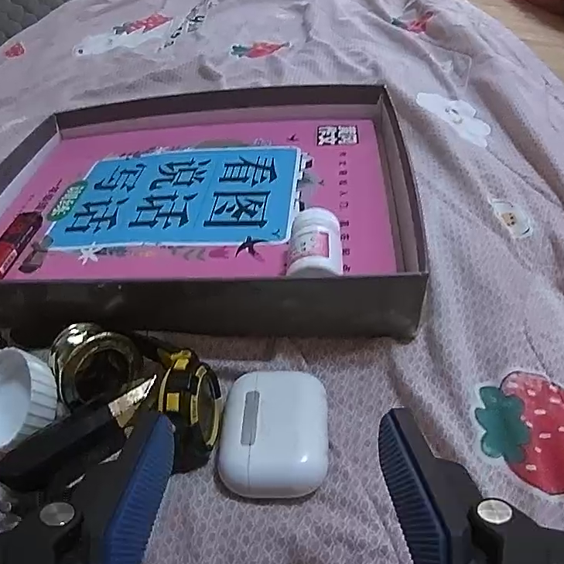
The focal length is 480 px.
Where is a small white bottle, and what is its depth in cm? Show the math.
Pixel: (313, 242)
Opposite edges: (288, 243), (341, 241)
Size in the image = sqrt((341 - 288)^2 + (243 - 241)^2) = 53 px
True size ≈ 2.5 cm
Depth = focal length * true size / size in the image = 480 * 2.5 / 53 = 22.6 cm
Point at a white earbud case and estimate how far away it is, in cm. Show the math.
Pixel: (275, 434)
Opposite edges: (220, 435), (328, 435)
Size in the image = 328 - 220 = 108 px
True size ≈ 4.3 cm
Depth = focal length * true size / size in the image = 480 * 4.3 / 108 = 19.1 cm
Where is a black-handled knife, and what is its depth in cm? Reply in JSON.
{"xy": [68, 442], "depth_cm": 17.9}
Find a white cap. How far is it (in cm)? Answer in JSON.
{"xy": [11, 399], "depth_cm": 20.1}
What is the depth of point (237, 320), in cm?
22.6
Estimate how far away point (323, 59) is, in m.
0.493
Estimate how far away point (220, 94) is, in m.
0.371
